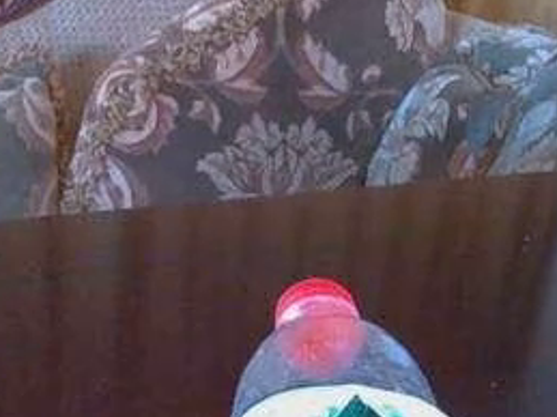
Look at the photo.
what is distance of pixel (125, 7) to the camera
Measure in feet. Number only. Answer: 5.1
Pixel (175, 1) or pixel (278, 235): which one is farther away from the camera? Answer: pixel (175, 1)
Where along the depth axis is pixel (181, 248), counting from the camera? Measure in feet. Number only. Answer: 1.5
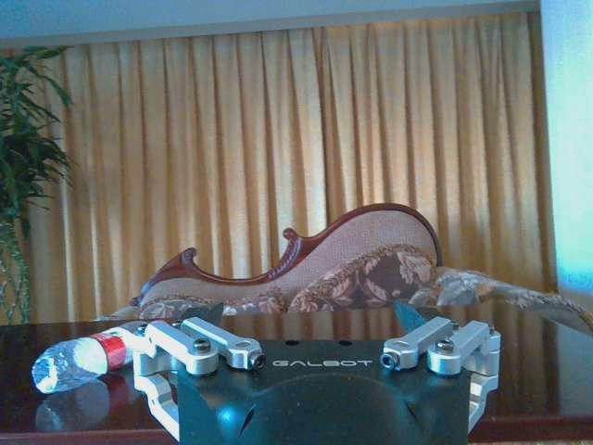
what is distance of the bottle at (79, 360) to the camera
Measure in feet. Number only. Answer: 1.6
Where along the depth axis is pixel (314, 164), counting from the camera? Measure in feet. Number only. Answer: 8.2
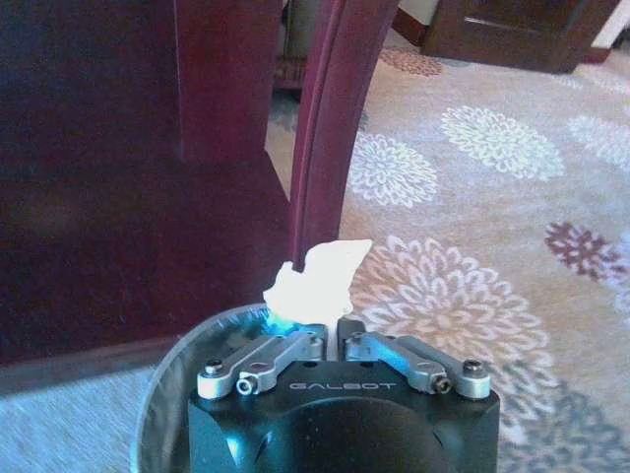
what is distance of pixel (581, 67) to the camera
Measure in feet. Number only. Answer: 6.9
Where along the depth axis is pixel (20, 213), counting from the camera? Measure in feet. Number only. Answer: 2.1
